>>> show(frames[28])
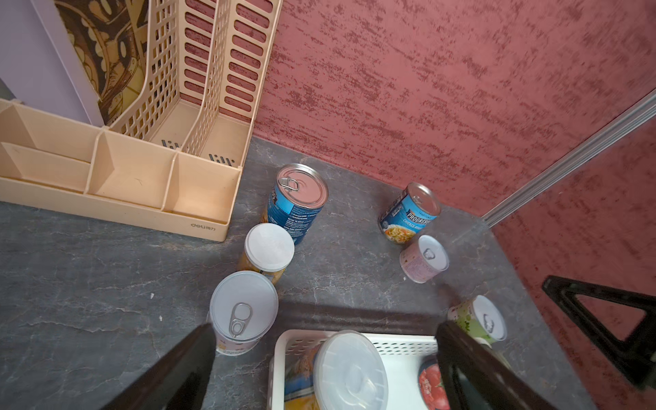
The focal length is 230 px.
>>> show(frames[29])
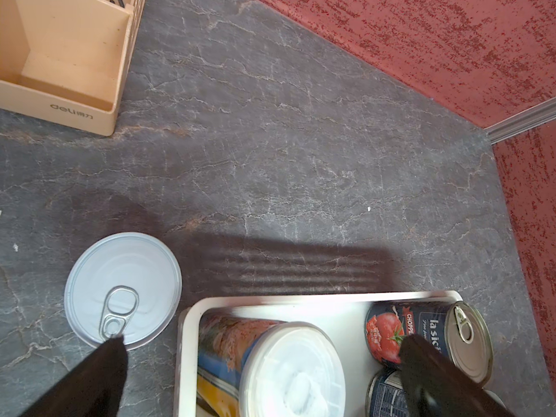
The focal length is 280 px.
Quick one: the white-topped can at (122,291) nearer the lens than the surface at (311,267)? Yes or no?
Yes.

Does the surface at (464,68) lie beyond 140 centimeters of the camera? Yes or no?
No.

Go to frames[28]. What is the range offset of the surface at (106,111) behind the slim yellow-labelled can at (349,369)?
About 11.7 centimeters.

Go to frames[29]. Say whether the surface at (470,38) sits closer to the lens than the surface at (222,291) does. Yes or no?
No.

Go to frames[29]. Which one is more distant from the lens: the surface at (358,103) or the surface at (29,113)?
The surface at (358,103).

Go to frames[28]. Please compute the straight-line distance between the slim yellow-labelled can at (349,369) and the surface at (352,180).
About 46.3 centimeters.

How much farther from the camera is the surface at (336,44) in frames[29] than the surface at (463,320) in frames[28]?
11.2 centimeters.

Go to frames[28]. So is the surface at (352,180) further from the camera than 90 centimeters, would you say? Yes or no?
No.

